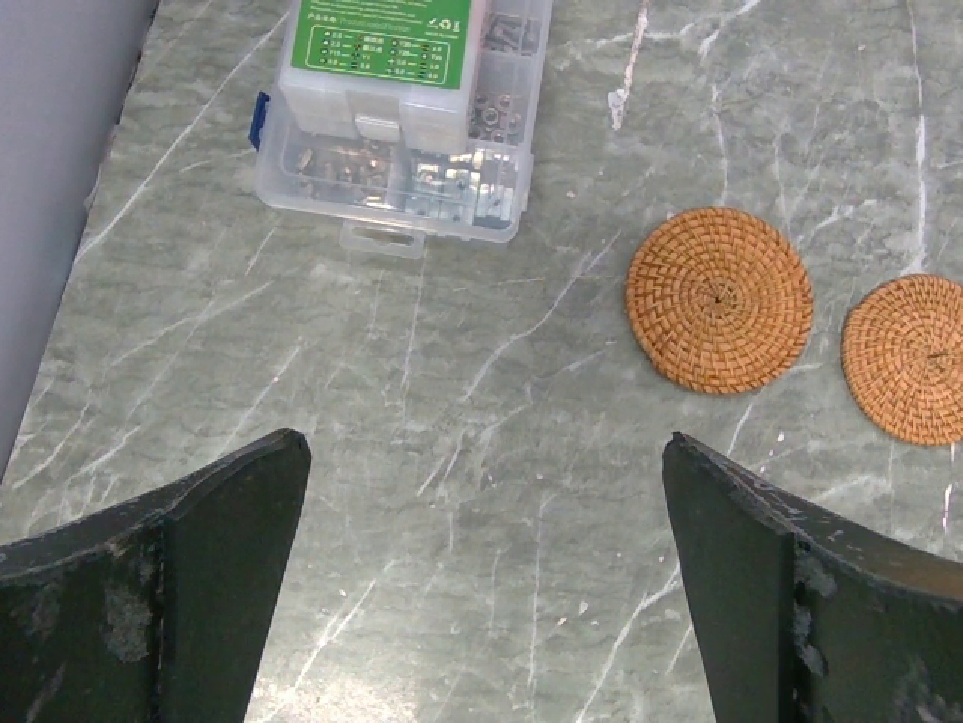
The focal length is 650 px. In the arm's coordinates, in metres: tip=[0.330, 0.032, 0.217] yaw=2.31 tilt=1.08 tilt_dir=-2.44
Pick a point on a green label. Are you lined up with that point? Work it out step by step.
Green label: pixel (370, 38)
Where the gripper would land, going straight down: (469, 471)
Error right in the image ≈ -0.049 m
Error up in the image ≈ 0.187 m
Image right, in the arm's axes = (cos(yaw), sin(yaw)) = (cos(2.31), sin(2.31)) = (-0.674, 0.739)
Image up, in the arm's axes = (-sin(yaw), cos(yaw)) = (-0.739, -0.674)
Move = error right · image right + error up · image up = -0.049 · (-0.674, 0.739) + 0.187 · (-0.739, -0.674) = (-0.105, -0.162) m
New position = tip + move = (0.330, 0.032) + (-0.105, -0.162) = (0.225, -0.130) m
Distance to move = √((-0.105)² + (-0.162)²) = 0.193 m
Lined up (within 0.02 m)? 0.193 ≥ 0.02, so no
